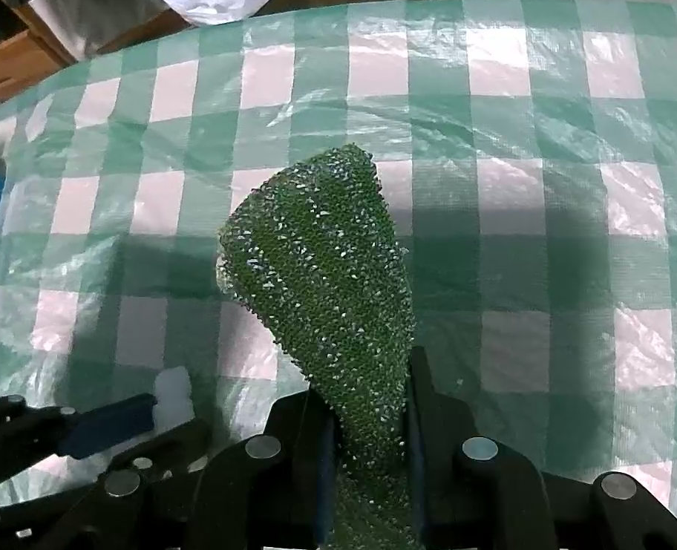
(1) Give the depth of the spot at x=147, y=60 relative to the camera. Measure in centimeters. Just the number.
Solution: 24.4
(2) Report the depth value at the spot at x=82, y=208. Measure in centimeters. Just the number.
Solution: 23.8
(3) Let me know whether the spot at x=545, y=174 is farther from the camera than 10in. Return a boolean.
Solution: false
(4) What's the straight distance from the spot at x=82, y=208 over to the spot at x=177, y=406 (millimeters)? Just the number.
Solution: 129
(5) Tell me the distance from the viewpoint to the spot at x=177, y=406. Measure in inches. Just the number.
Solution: 7.9
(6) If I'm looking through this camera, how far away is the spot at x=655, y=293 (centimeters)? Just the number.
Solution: 16.7
